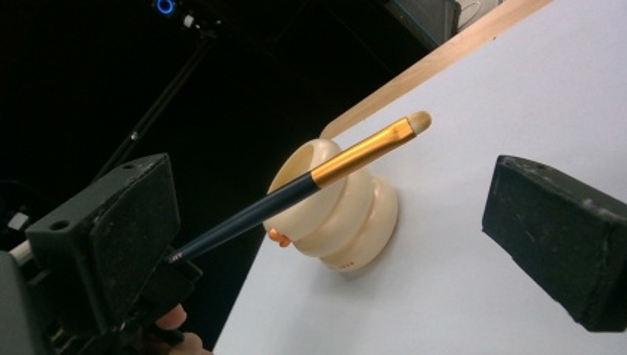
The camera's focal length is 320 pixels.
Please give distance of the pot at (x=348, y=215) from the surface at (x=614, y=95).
Estimated: 18.7 cm.
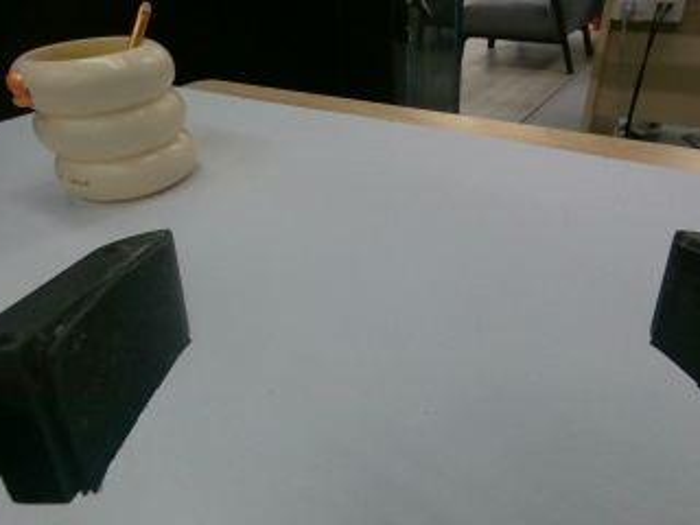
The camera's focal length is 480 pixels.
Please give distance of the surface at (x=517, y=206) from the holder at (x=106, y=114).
Estimated: 28.2 cm.
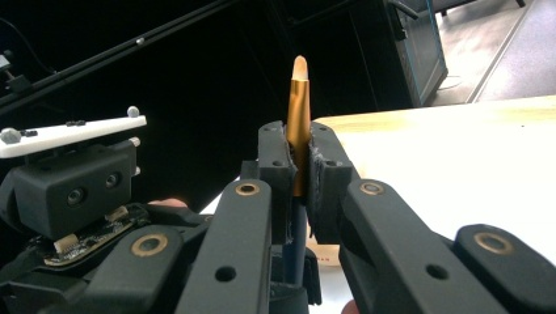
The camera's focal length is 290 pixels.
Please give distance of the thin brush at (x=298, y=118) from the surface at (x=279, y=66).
Estimated: 140.0 cm.
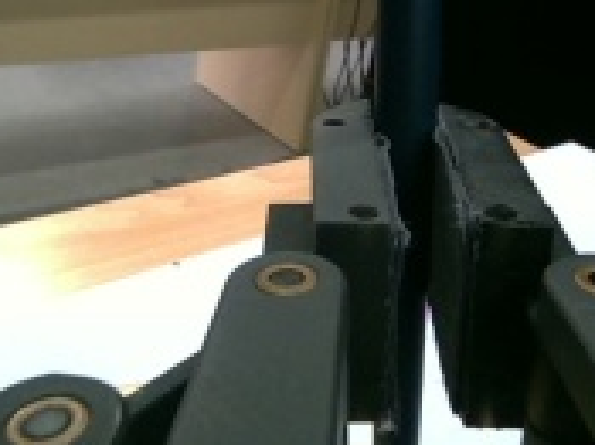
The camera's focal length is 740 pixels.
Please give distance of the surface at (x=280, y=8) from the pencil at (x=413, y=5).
Estimated: 177.7 cm.
